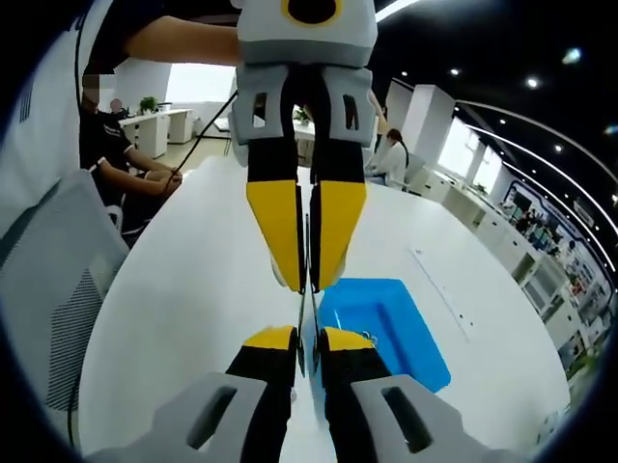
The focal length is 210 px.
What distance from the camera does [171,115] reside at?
2660 millimetres

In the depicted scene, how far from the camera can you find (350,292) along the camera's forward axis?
25.7 centimetres

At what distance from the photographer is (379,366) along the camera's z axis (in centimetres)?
6.5

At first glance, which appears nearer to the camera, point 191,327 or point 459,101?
point 191,327

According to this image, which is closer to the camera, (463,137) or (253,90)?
(253,90)

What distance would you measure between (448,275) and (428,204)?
61.8cm

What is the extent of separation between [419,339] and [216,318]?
24.8 centimetres

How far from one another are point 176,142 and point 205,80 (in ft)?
4.878

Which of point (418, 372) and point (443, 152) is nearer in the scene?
point (418, 372)

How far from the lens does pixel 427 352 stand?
0.612 feet

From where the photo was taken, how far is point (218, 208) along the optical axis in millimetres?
392

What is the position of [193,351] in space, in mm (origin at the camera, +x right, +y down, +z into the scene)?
(-123, 122, 164)

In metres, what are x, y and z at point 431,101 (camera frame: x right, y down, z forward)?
(2.345, -2.621, 2.818)

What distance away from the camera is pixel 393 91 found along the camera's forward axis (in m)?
3.431

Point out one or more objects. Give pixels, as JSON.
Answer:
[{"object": "thin metal tweezers", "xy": [307, 307]}]

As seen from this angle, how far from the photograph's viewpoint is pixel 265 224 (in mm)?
82

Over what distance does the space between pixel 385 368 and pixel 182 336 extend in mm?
211

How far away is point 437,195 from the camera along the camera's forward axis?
2766 millimetres
